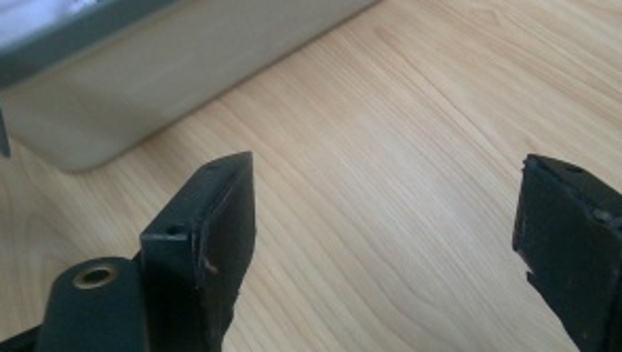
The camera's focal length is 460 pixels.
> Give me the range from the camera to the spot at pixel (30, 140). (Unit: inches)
Around 8.8 inches.
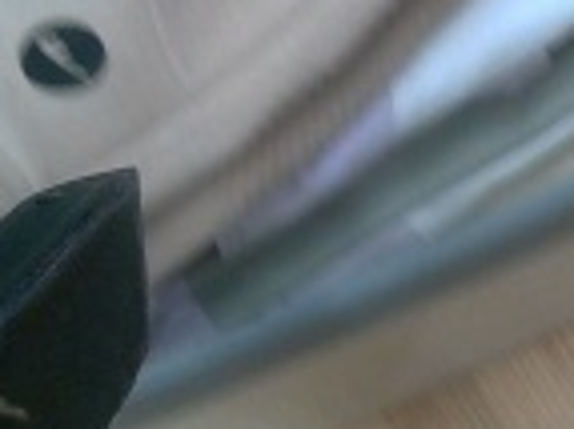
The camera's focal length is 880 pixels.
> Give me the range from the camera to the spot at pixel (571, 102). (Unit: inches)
Around 8.9 inches.
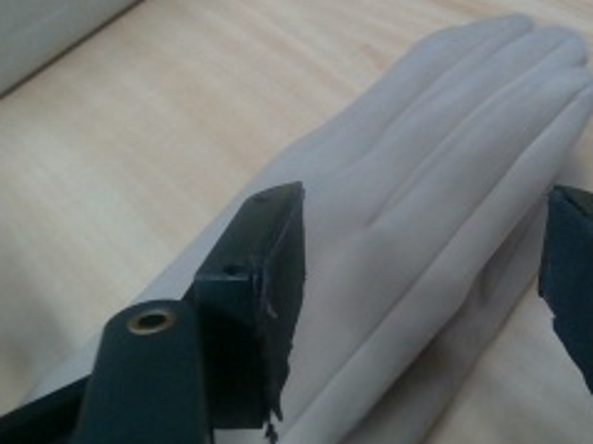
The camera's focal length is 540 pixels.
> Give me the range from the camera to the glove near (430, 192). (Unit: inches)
Around 5.5 inches.
